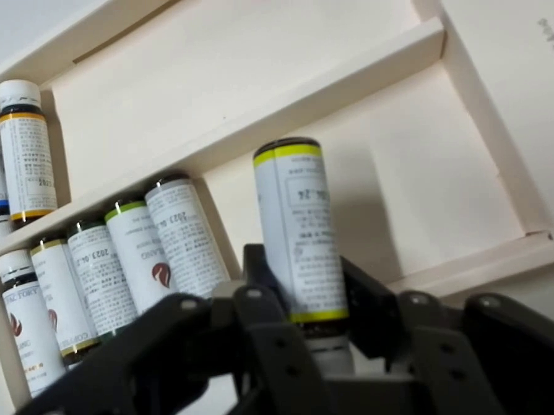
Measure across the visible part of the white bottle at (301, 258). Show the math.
Real size ≈ 2.3 cm
Opposite edges: (267, 265), (338, 252)
Size in the image = √((338 − 267)² + (265 − 252)²) = 72 px
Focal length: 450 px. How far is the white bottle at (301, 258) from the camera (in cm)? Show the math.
Distance = focal length × real size / size in the image = 450 × 2.3 / 72 = 14.4 cm
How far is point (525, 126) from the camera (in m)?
0.164
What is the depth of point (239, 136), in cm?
20.5
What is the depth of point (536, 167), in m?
0.162
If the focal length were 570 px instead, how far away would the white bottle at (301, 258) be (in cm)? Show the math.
Distance = focal length × real size / size in the image = 570 × 2.3 / 72 = 18.2 cm
